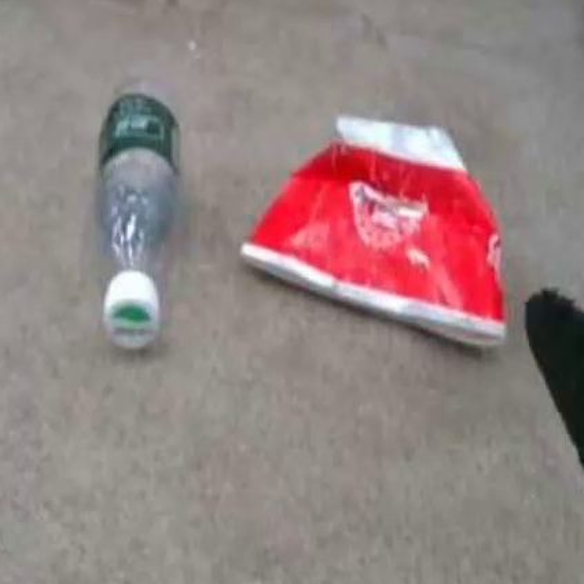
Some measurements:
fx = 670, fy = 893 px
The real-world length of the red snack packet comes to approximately 5.4 inches.
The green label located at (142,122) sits 17.0 inches from the camera.
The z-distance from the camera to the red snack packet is 16.5 inches.
